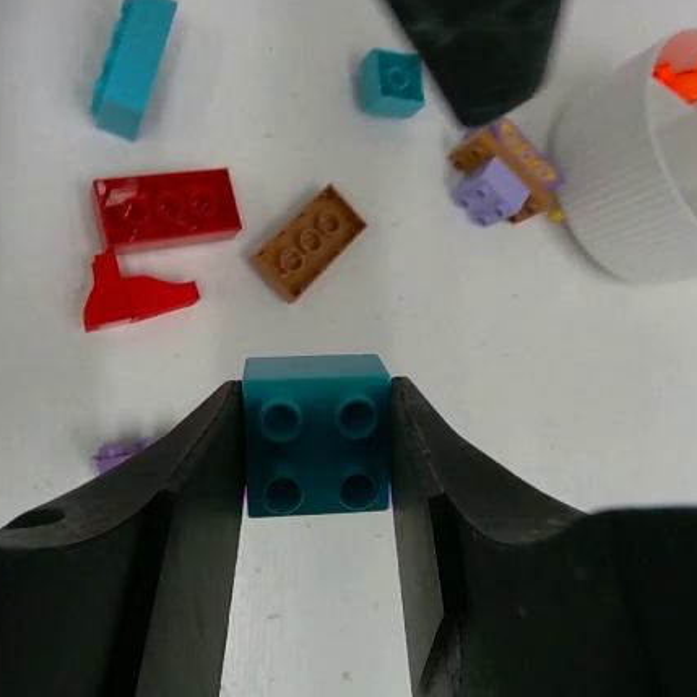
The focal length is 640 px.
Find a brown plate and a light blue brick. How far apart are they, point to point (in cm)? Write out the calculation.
Brown plate: pixel (307, 241), depth: about 34.4 cm
Light blue brick: pixel (135, 39), depth: about 29.5 cm
Offset across the image: about 11.7 cm
Depth offset = 34.4 - 29.5 = 4.9 cm
Straight-line distance = sqrt(offset across the image^2 + depth offset^2) = sqrt(11.7^2 + 4.9^2) = 12.7 cm
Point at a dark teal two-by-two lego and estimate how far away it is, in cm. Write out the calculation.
Pixel: (317, 432)
Edge pixels: (314, 357), (322, 514)
Span in the image = sqrt((322 - 314)^2 + (514 - 357)^2) = 157 px
Physical span: about 3.4 cm
Distance = focal length * physical span / span in the image = 640 * 3.4 / 157 = 13.9 cm
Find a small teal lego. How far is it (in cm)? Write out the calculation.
Pixel: (393, 82)
Edge pixels: (390, 51), (390, 117)
Span in the image = 117 - 51 = 66 px
Physical span: about 3.8 cm
Distance = focal length * physical span / span in the image = 640 * 3.8 / 66 = 36.8 cm
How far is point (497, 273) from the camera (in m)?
0.41
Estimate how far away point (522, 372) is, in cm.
40.0
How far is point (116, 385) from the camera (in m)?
0.29
